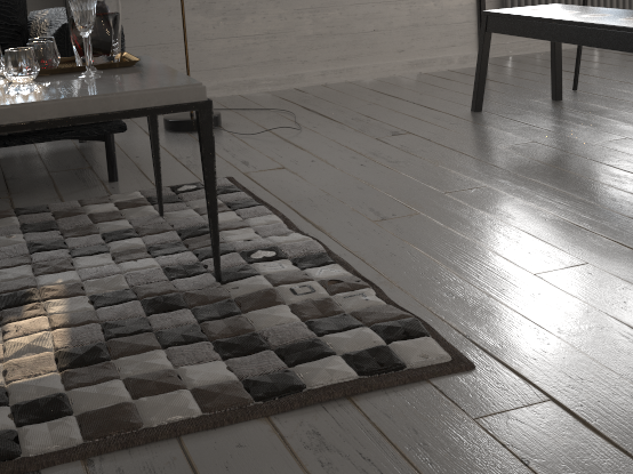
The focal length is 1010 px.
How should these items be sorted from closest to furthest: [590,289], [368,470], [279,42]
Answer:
[368,470] → [590,289] → [279,42]

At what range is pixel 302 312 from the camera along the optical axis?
2.25 m

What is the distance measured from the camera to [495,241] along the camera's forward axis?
2.71 meters

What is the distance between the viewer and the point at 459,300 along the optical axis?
2.32 metres

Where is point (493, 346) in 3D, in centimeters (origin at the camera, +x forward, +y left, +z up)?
(207, -36, -22)

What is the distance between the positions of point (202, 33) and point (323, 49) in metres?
0.69

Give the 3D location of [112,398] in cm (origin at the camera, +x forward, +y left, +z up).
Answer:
(192, 37, -29)

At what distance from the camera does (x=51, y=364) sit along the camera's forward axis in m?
2.10

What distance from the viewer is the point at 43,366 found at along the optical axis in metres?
2.09

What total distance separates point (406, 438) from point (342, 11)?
4.08 meters

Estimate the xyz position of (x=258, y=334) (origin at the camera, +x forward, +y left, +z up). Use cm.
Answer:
(216, 12, -20)

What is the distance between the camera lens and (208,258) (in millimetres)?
2678

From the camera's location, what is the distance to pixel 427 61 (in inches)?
226

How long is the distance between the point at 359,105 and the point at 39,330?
282cm

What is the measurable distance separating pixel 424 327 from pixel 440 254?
540 millimetres

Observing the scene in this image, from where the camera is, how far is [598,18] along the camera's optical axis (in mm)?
3697

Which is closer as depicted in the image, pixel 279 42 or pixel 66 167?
pixel 66 167

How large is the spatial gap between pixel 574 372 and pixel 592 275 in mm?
543

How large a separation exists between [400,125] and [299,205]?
4.13 feet

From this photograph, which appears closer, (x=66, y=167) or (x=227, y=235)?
(x=227, y=235)

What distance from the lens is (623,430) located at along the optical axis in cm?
171

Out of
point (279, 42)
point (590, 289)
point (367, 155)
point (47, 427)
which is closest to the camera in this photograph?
point (47, 427)

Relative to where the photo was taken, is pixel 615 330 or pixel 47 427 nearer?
pixel 47 427
